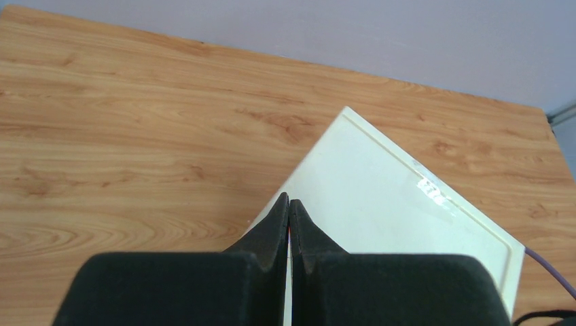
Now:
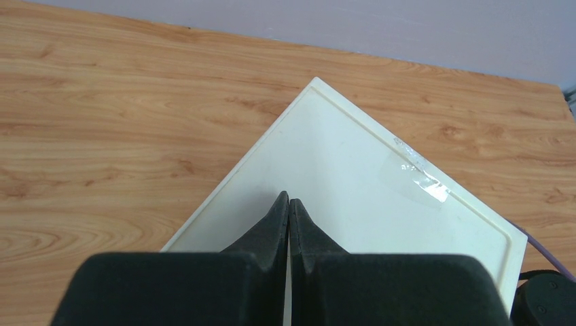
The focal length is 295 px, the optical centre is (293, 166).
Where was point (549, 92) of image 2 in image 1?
[534, 114]
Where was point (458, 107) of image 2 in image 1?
[450, 125]
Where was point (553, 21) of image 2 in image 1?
[536, 51]
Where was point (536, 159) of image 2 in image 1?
[522, 177]
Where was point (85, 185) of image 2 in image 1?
[102, 186]
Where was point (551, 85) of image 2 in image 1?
[535, 108]
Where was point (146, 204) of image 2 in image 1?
[159, 206]
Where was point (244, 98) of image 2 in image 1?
[252, 109]
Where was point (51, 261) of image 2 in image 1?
[68, 256]
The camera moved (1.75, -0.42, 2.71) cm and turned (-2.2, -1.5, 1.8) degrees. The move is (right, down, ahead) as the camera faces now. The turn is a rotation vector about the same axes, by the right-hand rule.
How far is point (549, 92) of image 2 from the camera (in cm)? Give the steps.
In image 1: (534, 114)
Lens distortion: small
Without the rotation = (534, 114) rotated by (2.2, 1.5, -1.8) degrees = (547, 93)
Parallax in x = 547 - 549 = -2 px, too small to triangulate
Estimated depth ≈ 66.7 cm
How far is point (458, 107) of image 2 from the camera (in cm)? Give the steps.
In image 1: (450, 125)
Lens distortion: small
Without the rotation = (450, 125) rotated by (2.2, 1.5, -1.8) degrees = (460, 108)
Parallax in x = 460 - 458 = 2 px, too small to triangulate
Estimated depth ≈ 56.6 cm
